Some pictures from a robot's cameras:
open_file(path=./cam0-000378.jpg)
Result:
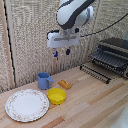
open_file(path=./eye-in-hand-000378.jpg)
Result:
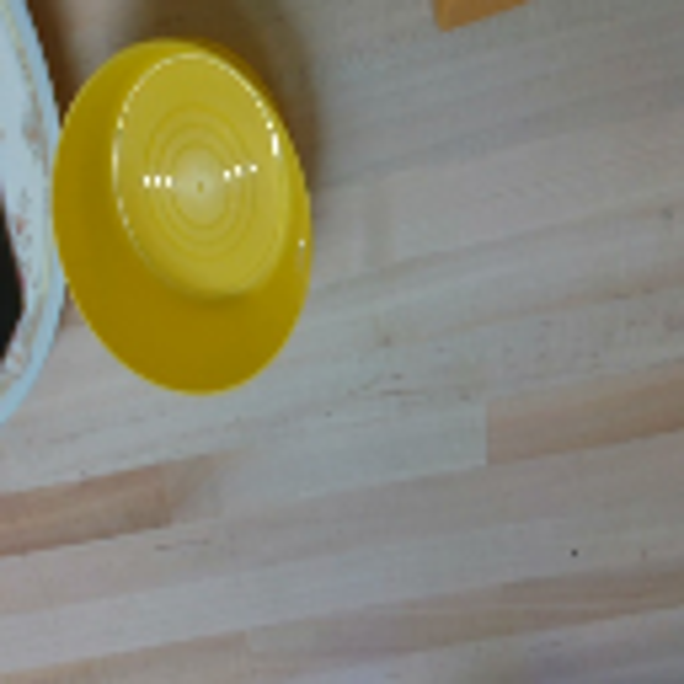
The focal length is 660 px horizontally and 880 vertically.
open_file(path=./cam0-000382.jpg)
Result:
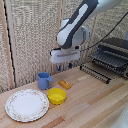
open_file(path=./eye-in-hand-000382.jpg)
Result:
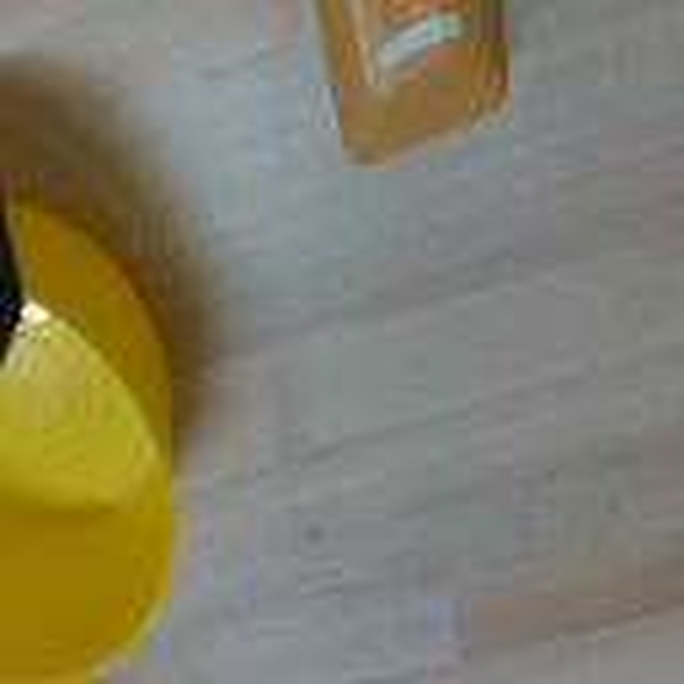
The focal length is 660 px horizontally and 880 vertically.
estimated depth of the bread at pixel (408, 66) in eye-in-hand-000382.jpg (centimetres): 16.6
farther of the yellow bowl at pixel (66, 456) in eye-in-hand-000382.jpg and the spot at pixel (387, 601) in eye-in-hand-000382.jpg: spot at pixel (387, 601) in eye-in-hand-000382.jpg
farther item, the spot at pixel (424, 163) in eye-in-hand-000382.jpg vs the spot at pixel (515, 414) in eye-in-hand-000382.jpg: spot at pixel (515, 414) in eye-in-hand-000382.jpg
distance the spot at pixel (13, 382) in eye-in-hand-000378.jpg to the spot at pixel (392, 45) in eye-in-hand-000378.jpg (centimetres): 23.3
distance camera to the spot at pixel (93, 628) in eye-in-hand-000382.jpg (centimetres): 22.4
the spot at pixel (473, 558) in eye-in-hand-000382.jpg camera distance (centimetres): 27.1
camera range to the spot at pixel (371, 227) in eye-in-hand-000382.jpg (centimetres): 20.9
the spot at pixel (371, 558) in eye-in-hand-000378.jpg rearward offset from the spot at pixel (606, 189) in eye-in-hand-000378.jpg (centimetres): 8.4
